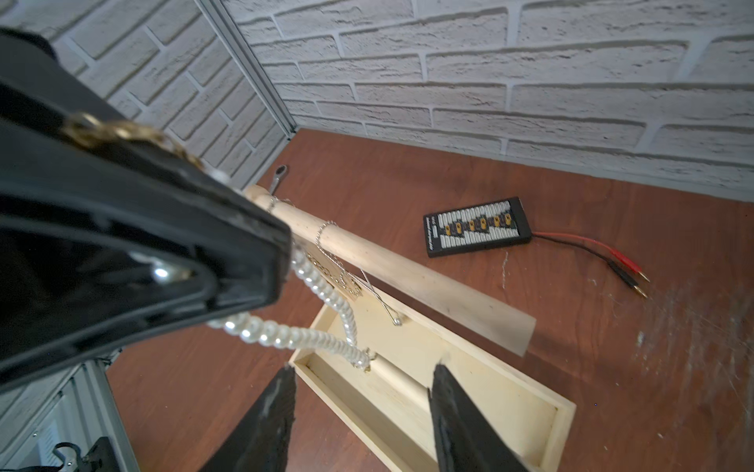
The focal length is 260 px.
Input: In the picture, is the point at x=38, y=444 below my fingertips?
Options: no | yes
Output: yes
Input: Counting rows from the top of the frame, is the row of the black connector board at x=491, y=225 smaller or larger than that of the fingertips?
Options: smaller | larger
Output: smaller
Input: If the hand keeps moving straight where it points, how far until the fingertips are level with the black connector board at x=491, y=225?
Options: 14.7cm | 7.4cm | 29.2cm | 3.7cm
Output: 29.2cm
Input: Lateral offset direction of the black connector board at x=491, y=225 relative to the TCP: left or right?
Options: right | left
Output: right
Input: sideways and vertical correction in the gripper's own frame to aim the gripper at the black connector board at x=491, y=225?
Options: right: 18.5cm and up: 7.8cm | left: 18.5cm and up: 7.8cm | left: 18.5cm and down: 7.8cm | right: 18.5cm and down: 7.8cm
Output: right: 18.5cm and down: 7.8cm
